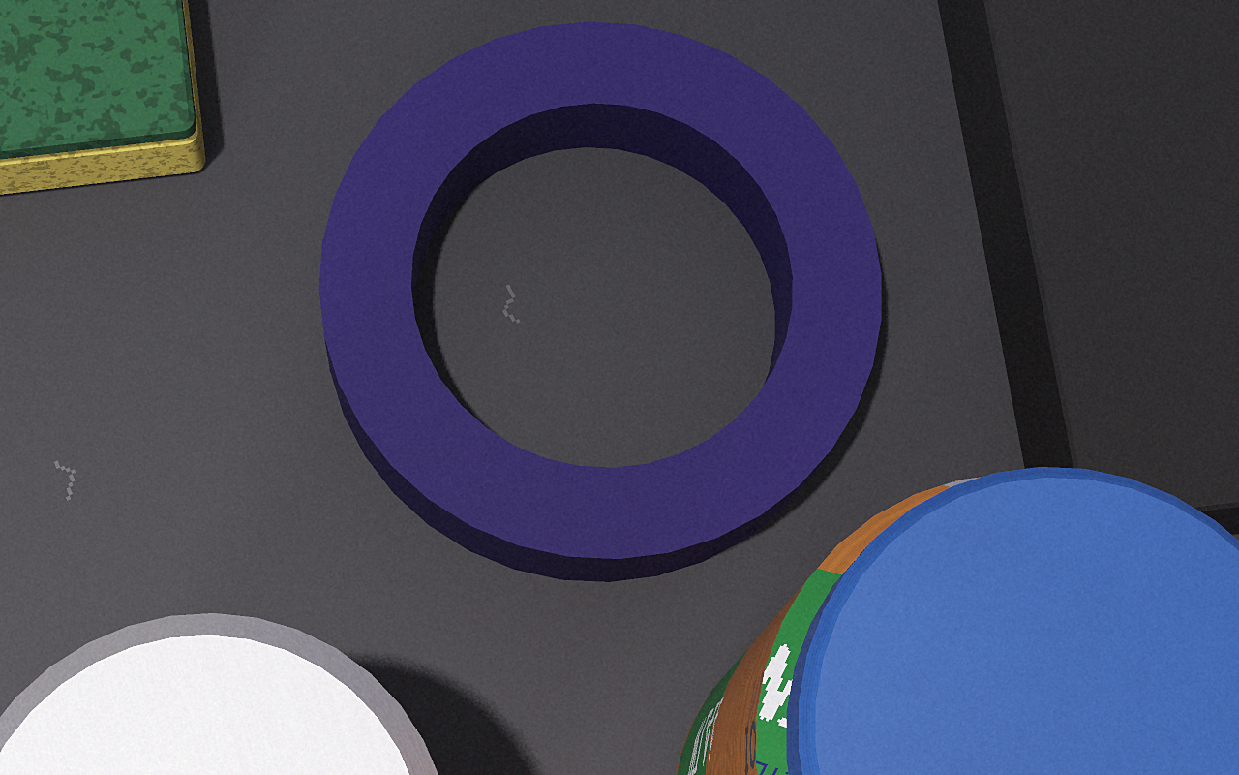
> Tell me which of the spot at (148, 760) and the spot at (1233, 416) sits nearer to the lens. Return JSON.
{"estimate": "spot at (148, 760)"}
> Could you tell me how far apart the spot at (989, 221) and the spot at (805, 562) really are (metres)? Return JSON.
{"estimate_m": 0.082}
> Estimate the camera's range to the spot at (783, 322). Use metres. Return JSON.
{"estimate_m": 0.453}
